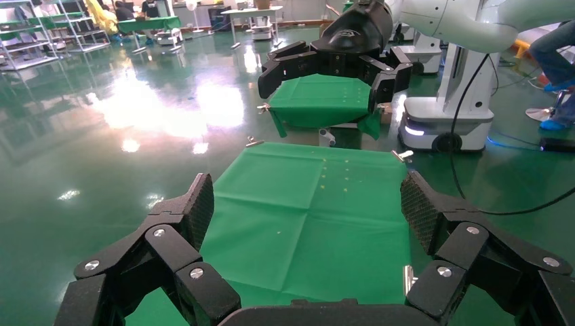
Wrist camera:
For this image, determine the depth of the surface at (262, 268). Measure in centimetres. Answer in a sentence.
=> The distance between the lens and the surface at (262, 268) is 68.6 cm.
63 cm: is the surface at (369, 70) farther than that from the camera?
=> no
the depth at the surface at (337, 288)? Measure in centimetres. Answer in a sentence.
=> Along the camera's viewing axis, the surface at (337, 288) is 64.9 cm out.
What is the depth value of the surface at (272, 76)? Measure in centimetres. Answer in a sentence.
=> The depth of the surface at (272, 76) is 31.8 cm.
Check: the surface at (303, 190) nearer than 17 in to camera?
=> no
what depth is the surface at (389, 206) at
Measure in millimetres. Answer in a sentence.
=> The camera is separated from the surface at (389, 206) by 891 mm.
